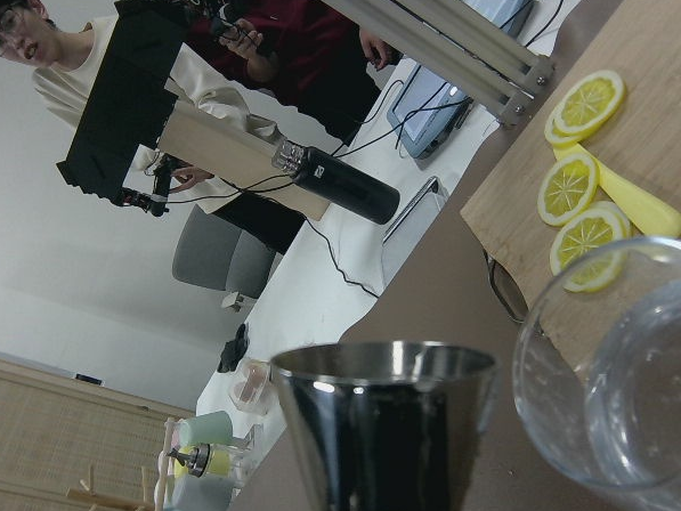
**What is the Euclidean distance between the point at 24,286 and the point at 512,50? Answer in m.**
Approx. 2.72m.

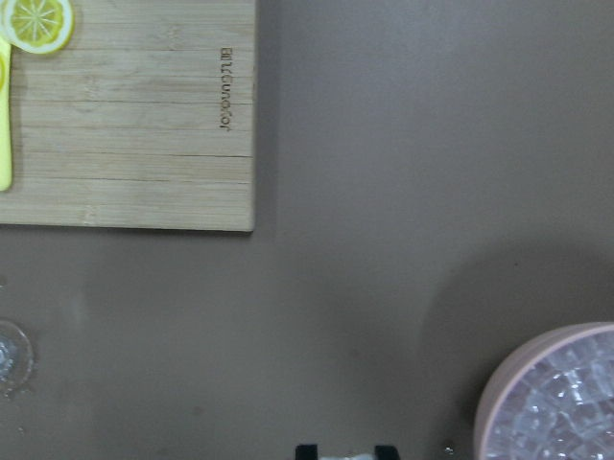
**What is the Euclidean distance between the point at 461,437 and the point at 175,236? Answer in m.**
Approx. 0.31m.

